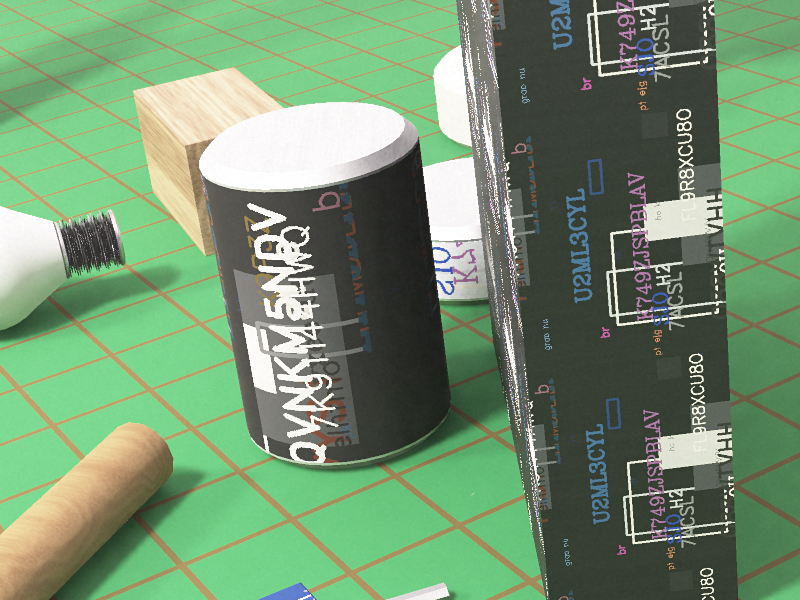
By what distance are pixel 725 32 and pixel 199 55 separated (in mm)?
329

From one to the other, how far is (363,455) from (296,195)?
0.319ft

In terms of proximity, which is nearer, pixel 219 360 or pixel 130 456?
pixel 130 456

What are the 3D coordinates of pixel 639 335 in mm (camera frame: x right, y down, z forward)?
(63, 9, 435)

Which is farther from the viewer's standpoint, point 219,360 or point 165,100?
point 165,100

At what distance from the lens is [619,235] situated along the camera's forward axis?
1.385 feet

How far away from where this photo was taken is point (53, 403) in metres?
0.64

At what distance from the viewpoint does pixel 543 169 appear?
41.4cm

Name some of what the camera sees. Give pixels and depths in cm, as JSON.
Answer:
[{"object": "can", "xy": [329, 282], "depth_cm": 53.6}]

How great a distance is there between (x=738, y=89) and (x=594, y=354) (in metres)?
0.47

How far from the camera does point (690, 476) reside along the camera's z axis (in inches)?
17.86

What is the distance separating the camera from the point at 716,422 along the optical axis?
44.7 cm

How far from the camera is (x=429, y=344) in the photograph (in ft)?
1.86

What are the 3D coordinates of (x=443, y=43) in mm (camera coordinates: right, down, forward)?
(27, -156, 1010)

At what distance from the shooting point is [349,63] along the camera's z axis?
99.7cm

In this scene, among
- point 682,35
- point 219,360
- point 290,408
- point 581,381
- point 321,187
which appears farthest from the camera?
point 219,360

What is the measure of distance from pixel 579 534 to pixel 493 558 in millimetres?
57

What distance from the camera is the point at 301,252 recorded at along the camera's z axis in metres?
0.53
